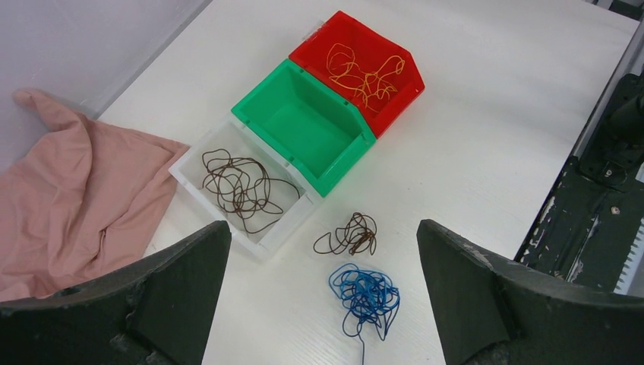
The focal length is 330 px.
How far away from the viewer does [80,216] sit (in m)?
0.507

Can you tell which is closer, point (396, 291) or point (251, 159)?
point (396, 291)

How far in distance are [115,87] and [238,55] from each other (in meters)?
0.239

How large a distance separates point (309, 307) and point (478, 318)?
15.47 inches

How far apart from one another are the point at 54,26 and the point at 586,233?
2.728 feet

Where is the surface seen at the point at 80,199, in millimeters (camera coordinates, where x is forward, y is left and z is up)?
(507, 386, -25)

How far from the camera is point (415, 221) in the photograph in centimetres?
47.9

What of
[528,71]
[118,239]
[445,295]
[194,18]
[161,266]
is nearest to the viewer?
[161,266]

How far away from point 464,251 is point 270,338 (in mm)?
410

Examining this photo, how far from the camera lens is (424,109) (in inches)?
21.13

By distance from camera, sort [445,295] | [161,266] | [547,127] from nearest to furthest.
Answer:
[161,266] → [445,295] → [547,127]

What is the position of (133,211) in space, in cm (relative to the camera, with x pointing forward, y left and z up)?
(48.7, 28.9, -4.2)

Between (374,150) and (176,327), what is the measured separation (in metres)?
0.451

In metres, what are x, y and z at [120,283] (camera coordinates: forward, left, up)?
(0.078, 0.050, -0.024)

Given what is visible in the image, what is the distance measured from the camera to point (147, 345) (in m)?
0.081

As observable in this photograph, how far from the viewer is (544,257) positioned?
0.449m

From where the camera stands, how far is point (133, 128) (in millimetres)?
576

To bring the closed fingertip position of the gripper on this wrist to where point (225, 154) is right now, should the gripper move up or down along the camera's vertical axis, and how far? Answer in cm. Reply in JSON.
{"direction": "up", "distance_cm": 6.2}

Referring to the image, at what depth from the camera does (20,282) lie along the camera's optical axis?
447 millimetres

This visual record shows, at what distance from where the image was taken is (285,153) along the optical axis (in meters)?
0.447

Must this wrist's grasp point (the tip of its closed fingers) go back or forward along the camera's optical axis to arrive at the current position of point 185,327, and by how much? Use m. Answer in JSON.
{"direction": "back", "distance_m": 0.048}

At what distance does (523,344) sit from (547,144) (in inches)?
20.99

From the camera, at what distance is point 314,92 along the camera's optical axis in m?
0.496

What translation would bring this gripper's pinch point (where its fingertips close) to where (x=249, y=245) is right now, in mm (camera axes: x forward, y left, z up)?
(281, 100, -63)

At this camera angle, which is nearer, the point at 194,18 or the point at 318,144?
the point at 318,144

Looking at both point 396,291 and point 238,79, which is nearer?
point 396,291

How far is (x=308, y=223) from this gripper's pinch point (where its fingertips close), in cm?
34.5
